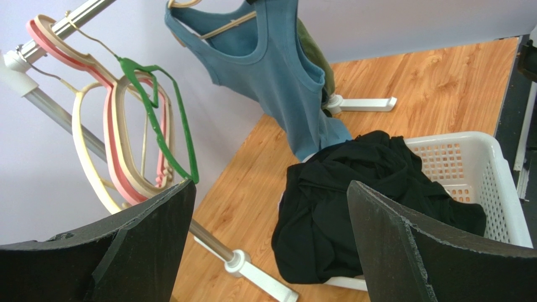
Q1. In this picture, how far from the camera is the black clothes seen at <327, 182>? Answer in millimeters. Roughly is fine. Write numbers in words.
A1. Four hundred sixty-nine millimetres

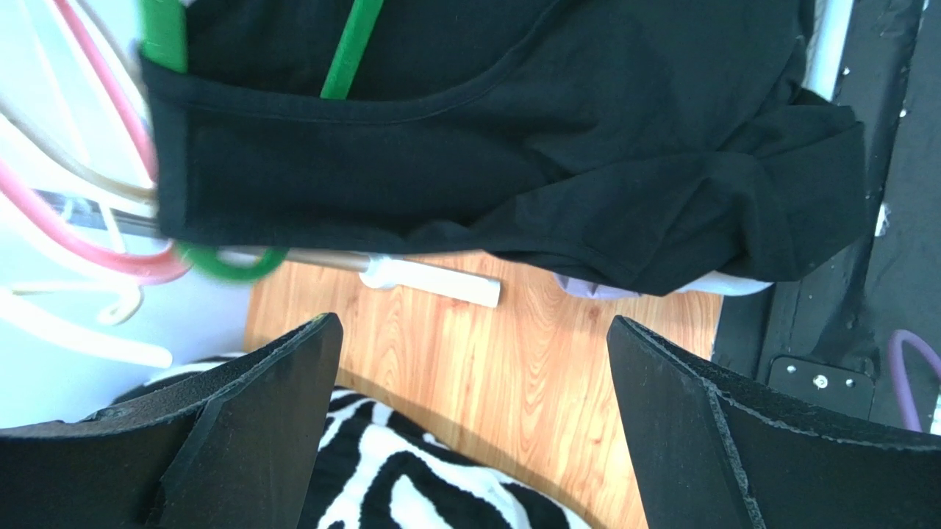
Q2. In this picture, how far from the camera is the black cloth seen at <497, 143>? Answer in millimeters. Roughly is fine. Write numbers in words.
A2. Two hundred seventy millimetres

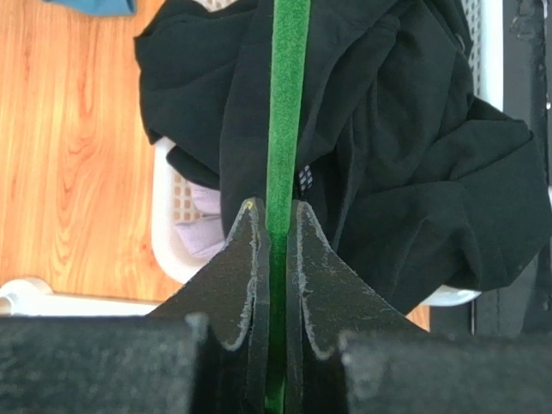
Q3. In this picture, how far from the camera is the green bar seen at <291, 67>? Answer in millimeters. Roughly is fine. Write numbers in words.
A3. Ninety-eight millimetres

